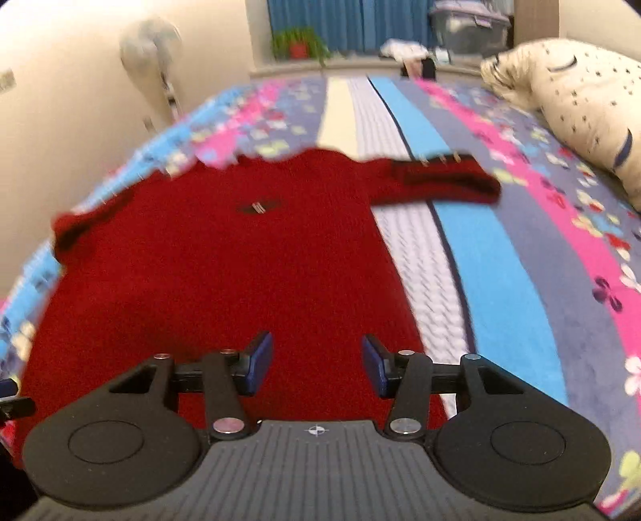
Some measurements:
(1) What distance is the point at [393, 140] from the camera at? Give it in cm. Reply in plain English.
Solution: That's 63.2 cm.
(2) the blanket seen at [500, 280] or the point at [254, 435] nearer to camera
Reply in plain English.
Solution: The point at [254, 435], by the look of it.
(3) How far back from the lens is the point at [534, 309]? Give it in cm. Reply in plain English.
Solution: It's roughly 27.1 cm from the lens.
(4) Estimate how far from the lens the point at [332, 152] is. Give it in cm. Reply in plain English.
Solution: Close to 52.2 cm.
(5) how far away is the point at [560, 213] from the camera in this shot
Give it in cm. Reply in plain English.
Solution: About 40.6 cm from the camera.
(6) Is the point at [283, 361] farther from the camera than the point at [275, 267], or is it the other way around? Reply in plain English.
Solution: The more distant is the point at [275, 267].
